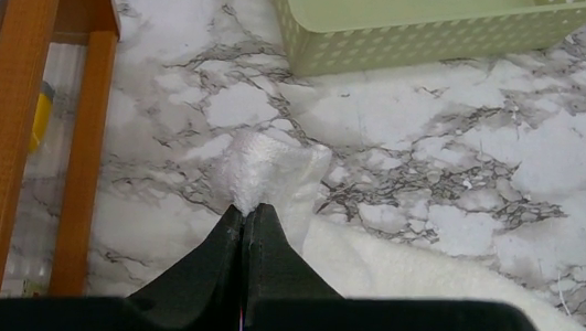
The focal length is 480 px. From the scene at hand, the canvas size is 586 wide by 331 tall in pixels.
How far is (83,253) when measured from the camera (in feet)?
1.037

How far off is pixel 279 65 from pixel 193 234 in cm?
16.2

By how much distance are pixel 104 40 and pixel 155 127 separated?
7.8 centimetres

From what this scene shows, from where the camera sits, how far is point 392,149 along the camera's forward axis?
407 millimetres

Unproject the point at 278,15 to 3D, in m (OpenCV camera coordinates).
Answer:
(-0.013, -0.132, 0.419)

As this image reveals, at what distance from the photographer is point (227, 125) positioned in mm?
386

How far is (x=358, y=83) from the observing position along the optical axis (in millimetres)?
422

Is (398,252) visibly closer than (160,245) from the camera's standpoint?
No

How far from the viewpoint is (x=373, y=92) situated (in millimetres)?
421

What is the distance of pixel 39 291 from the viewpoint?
30.0 cm

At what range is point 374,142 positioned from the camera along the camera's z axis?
0.406 metres

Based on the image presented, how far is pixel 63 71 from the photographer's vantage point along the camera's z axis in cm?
37.1

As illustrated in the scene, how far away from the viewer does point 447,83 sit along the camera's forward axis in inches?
17.29

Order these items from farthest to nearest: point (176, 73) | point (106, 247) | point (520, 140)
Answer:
1. point (520, 140)
2. point (176, 73)
3. point (106, 247)

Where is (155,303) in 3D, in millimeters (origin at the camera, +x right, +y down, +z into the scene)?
(-21, 21, 73)

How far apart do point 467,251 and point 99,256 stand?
11.15 inches

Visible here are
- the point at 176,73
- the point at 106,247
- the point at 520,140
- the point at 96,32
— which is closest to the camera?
the point at 106,247

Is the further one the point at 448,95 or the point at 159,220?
the point at 448,95

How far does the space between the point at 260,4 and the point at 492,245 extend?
11.27 inches

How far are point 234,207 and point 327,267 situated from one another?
237 mm

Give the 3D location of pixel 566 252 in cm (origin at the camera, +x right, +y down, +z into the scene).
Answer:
(22.7, 7.2, 40.7)

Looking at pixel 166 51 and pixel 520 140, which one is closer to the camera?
pixel 166 51

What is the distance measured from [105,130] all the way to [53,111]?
0.133ft
